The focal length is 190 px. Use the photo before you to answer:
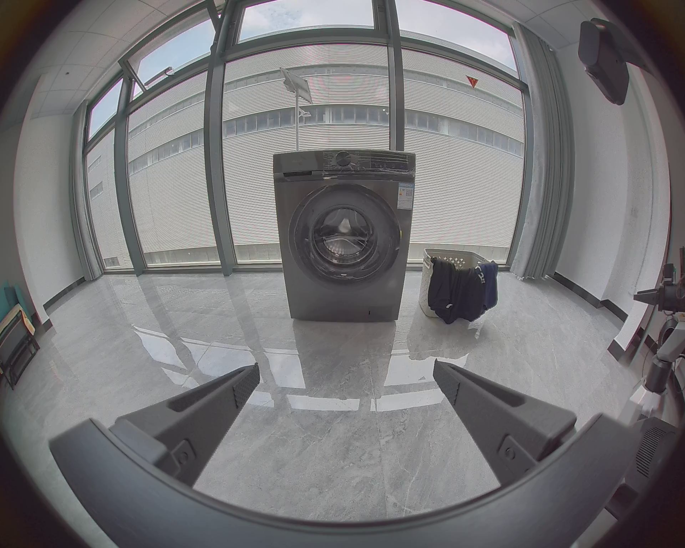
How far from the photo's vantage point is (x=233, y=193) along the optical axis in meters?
1.409

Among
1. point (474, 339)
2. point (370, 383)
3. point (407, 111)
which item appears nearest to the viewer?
point (370, 383)

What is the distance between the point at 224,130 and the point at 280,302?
5.041ft

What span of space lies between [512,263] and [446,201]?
1.019 meters

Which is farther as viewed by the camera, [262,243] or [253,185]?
[262,243]

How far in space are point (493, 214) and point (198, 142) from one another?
286.4cm

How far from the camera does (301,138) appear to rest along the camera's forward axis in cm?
123.1

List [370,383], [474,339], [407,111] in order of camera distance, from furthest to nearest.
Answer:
1. [407,111]
2. [474,339]
3. [370,383]

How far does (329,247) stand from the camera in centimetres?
86.4

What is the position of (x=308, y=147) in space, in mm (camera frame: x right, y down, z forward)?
(-261, -987, 1262)

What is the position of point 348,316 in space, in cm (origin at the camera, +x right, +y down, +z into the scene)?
(3.2, 23.1, 97.8)

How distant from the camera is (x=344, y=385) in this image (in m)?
0.652

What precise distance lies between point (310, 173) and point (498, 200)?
185.6cm

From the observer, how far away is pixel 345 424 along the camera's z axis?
0.509 meters

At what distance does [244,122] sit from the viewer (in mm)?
1157

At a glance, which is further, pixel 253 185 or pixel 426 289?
pixel 253 185

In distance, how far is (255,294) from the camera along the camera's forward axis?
1.279 m

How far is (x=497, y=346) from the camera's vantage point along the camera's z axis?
2.463 ft

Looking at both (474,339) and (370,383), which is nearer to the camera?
(370,383)

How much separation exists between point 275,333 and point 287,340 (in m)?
0.096

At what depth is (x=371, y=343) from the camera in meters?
0.859

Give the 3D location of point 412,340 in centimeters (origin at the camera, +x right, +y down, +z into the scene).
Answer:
(35.3, 33.3, 86.1)

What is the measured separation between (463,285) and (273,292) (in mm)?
1225
